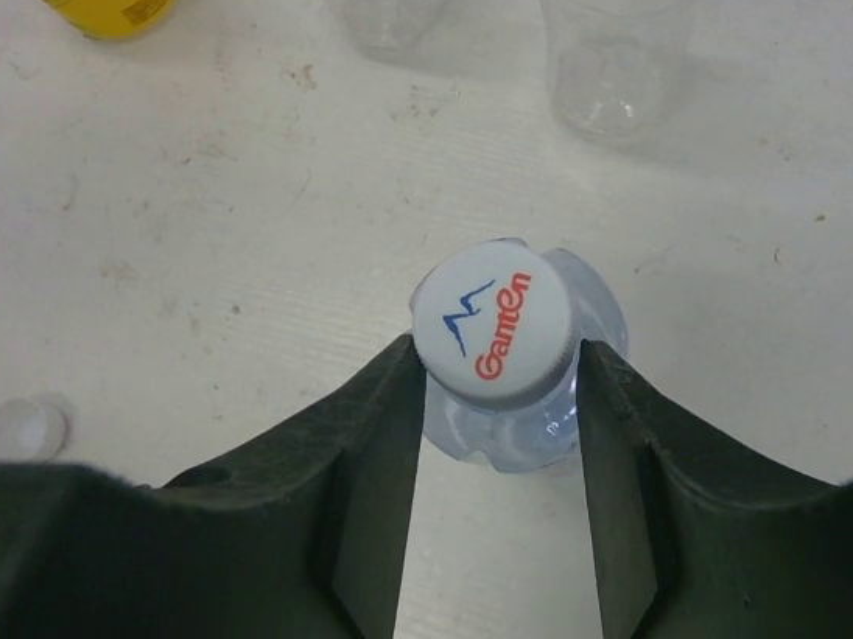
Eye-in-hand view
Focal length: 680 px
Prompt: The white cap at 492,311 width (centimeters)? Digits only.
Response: 2.9

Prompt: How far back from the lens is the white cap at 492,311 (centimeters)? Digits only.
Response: 12.3

